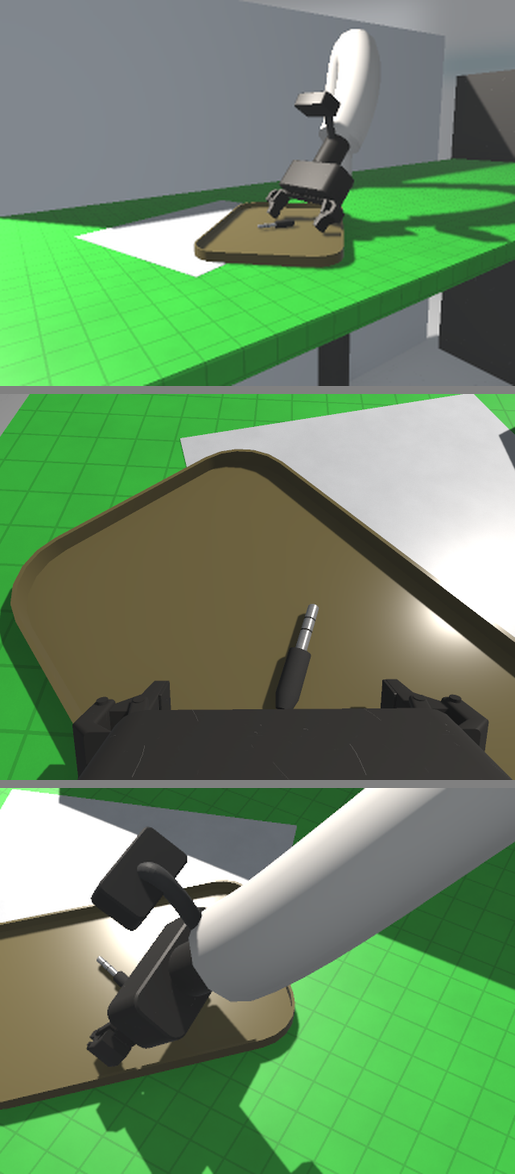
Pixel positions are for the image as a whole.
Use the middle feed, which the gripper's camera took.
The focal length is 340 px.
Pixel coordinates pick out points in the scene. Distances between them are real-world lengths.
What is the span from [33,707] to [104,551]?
0.326 feet

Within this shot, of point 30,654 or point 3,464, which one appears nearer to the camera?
point 30,654

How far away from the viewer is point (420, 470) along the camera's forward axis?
26.8 centimetres

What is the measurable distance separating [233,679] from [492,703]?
0.445 feet

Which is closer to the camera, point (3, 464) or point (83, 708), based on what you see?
point (83, 708)

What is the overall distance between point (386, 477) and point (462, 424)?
10.6 cm

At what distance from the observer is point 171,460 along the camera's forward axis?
0.273m

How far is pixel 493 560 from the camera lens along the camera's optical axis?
225mm

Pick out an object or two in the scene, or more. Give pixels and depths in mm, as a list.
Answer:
- tray (244, 596): 207 mm
- plug (296, 664): 173 mm

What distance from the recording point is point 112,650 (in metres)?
0.189

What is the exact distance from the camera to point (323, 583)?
21.2 cm

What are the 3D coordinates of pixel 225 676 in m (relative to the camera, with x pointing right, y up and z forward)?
(-0.017, -0.048, 0.182)

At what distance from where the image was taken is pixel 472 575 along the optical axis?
21.9cm

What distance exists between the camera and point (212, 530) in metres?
0.233

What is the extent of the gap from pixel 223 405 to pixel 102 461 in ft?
0.398

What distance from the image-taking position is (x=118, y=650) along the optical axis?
18.9cm

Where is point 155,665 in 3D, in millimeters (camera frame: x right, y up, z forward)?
(-56, -43, 185)

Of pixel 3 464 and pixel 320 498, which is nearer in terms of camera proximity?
pixel 320 498
